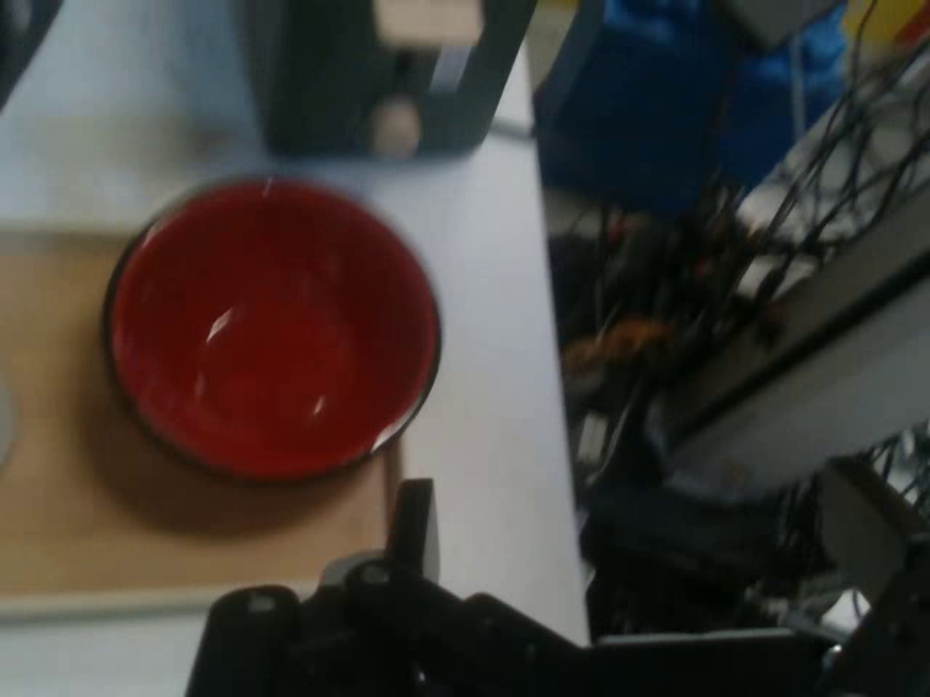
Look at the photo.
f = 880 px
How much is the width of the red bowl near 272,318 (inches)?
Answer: I'd estimate 6.0 in.
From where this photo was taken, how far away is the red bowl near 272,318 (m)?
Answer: Looks like 0.472 m.
